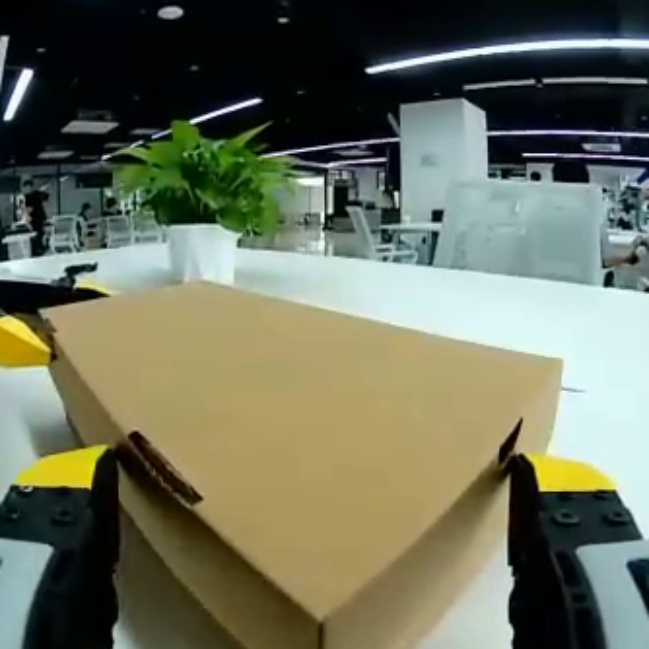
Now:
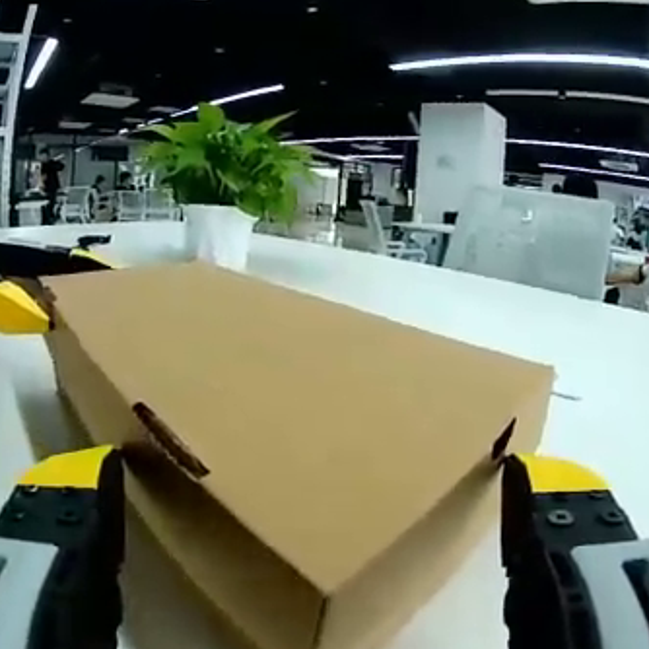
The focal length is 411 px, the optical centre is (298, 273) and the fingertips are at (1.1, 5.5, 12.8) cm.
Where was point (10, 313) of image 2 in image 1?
[13, 347]
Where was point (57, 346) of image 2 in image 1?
[60, 377]
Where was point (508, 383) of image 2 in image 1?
[515, 382]
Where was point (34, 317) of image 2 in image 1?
[35, 350]
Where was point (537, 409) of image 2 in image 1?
[546, 406]
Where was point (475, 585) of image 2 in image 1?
[495, 585]
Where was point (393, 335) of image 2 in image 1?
[392, 340]
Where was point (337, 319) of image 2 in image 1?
[334, 328]
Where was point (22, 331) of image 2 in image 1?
[26, 364]
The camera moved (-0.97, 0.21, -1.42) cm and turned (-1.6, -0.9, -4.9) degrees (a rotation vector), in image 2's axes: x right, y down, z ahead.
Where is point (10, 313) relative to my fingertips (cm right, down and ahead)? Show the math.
In image 1: (13, 347)
Lens distortion: too large to triangulate
Estimated depth ≈ 19.7 cm
Right of the camera ≈ -16.9 cm
Down from the camera ≈ 2.4 cm
Offset = (right, down, depth) - fingertips = (-16.9, 2.4, 19.7) - (1.1, 5.5, 12.8) = (-18.0, -3.1, 6.9) cm
If I closed now, would that point be between the fingertips? no
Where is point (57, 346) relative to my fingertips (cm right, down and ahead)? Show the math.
In image 1: (60, 377)
Lens distortion: too large to triangulate
Estimated depth ≈ 20.5 cm
Right of the camera ≈ -13.9 cm
Down from the camera ≈ 4.3 cm
Offset = (right, down, depth) - fingertips = (-13.9, 4.3, 20.5) - (1.1, 5.5, 12.8) = (-15.0, -1.2, 7.7) cm
If I closed now, would that point be between the fingertips? no
